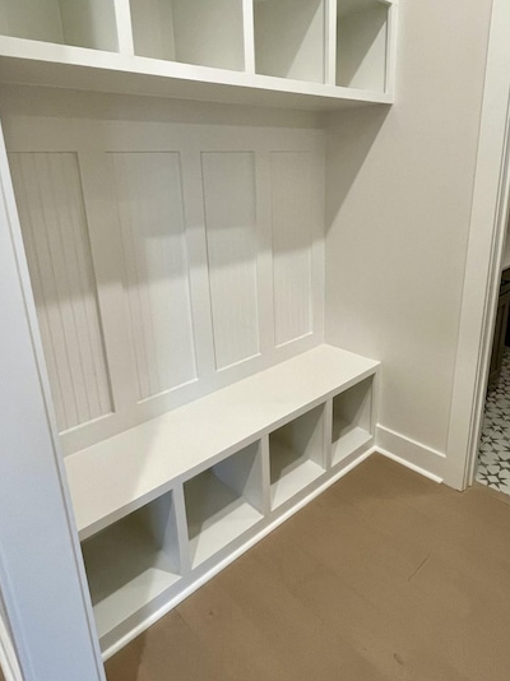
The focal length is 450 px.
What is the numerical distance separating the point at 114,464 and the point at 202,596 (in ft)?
1.65

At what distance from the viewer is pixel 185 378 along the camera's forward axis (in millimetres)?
1696

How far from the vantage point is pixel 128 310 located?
146 cm

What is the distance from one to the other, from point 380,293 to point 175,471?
1.08m

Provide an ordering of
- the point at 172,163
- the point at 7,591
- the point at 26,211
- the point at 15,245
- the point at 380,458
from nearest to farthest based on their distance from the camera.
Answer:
the point at 15,245, the point at 7,591, the point at 26,211, the point at 172,163, the point at 380,458

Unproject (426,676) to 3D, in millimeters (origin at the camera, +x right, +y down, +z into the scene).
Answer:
(452, 866, 1250)

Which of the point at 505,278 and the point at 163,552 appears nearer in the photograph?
the point at 163,552

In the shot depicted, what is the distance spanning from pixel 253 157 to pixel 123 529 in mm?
1441

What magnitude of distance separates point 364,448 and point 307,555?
0.60m

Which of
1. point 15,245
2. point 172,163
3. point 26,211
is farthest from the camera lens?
point 172,163

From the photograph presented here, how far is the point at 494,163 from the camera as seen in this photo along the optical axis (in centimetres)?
136

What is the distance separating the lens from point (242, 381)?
6.10ft

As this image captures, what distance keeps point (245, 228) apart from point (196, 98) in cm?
49

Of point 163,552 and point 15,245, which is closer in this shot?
point 15,245

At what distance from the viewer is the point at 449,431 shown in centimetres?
181

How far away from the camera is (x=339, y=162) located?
5.95 ft

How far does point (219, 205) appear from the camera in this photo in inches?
62.3

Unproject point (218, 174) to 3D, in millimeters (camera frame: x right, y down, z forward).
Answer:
(-128, -602, 1545)

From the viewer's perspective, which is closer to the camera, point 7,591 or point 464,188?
point 7,591

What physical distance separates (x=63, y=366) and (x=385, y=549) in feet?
4.06

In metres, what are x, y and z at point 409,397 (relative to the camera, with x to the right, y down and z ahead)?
(0.66, 0.23, 1.91)

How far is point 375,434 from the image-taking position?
82.7 inches

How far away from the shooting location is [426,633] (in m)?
1.35
